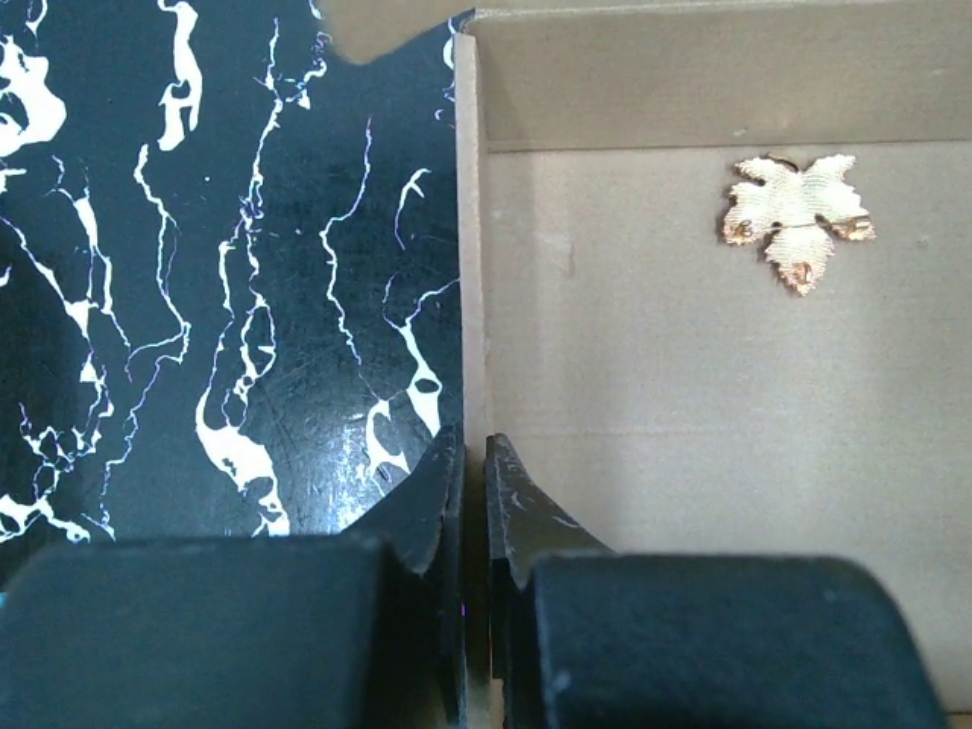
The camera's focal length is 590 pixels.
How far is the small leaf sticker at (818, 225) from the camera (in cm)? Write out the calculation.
Real size ≈ 4.4 cm
Opposite edges: (725, 227), (870, 224)
Apparent size = √((870 - 725)² + (227 - 224)²) = 145 px
Distance = focal length · real size / apparent size = 590 · 4.4 / 145 = 17.9 cm
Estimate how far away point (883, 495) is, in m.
0.18
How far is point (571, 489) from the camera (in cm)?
17.8
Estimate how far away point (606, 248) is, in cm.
18.3
